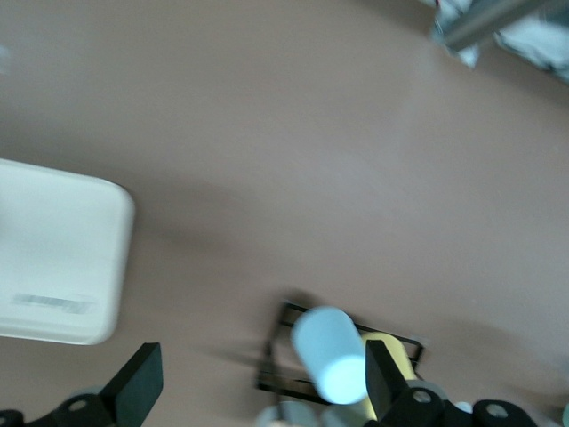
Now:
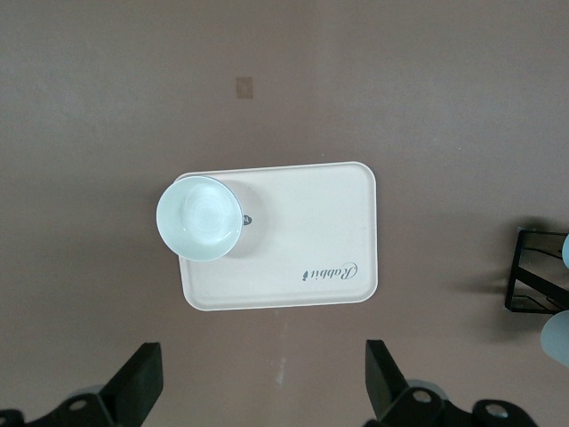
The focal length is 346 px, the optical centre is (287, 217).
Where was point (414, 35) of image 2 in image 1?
[209, 64]
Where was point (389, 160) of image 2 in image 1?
[154, 191]
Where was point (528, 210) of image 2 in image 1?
[296, 283]
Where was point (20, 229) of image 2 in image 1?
out of view
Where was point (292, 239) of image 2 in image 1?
[14, 252]
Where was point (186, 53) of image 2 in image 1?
out of view
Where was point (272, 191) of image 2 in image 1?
[0, 189]
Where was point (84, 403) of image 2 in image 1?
on the gripper
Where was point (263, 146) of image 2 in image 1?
[1, 132]
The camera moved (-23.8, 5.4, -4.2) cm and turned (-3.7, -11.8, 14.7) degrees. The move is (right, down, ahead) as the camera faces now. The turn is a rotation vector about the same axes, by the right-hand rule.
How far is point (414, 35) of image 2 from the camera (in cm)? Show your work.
In image 1: (209, 64)
Lens distortion: small
Corrected for the turn = (209, 64) rotated by (3.7, 11.8, -14.7) degrees = (241, 59)
Parallax in x = 241 − 414 = -173 px
Pixels from centre = 241 − 287 = -46 px
Depth = (focal length × move right − pixels from centre × move ahead) / parallax = (346 × (-23.8) − (-46) × (-4.2)) / (-173) = (-8234.8 − 193.2) / (-173) = -8428 / (-173) = 48.7 cm
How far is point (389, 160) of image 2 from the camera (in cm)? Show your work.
In image 1: (154, 191)
Lens distortion: small
Corrected for the turn = (154, 191) rotated by (3.7, 11.8, -14.7) degrees = (225, 195)
Parallax in x = 225 − 389 = -164 px
Pixels from centre = 225 − 287 = -62 px
Depth = (focal length × move right − pixels from centre × move ahead) / parallax = (346 × (-23.8) − (-62) × (-4.2)) / (-164) = (-8234.8 − 260.4) / (-164) = -8495.2 / (-164) = 51.8 cm
